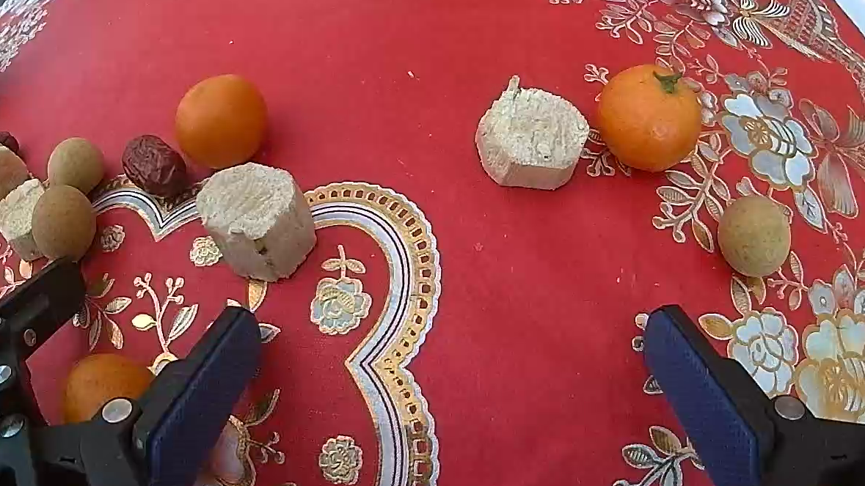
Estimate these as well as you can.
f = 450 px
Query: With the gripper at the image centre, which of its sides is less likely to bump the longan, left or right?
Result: left
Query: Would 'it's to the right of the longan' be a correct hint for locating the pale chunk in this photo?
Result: no
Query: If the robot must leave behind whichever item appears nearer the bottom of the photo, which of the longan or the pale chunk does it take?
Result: the pale chunk
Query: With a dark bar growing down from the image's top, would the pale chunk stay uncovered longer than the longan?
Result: no
